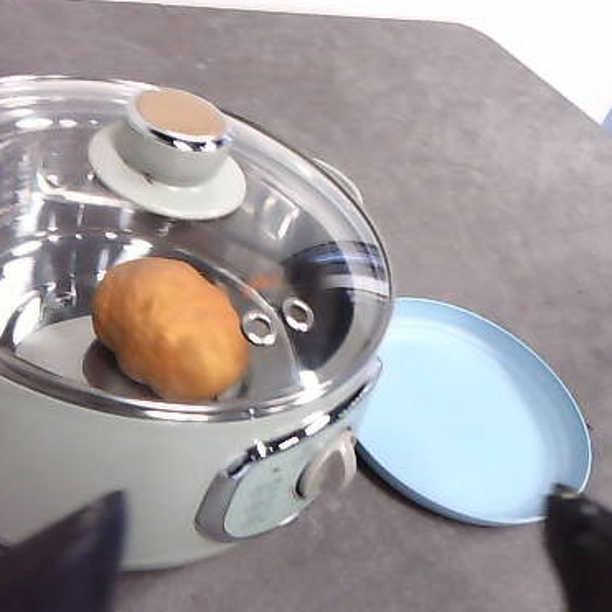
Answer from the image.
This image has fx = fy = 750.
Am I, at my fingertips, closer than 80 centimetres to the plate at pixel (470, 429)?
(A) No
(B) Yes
B
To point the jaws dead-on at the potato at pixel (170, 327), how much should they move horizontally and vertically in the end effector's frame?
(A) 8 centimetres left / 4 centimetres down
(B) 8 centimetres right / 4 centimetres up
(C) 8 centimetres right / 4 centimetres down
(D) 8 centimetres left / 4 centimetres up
A
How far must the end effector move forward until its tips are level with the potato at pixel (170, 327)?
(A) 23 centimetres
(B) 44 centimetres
A
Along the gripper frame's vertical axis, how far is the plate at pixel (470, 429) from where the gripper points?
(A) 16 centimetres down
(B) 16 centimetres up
A
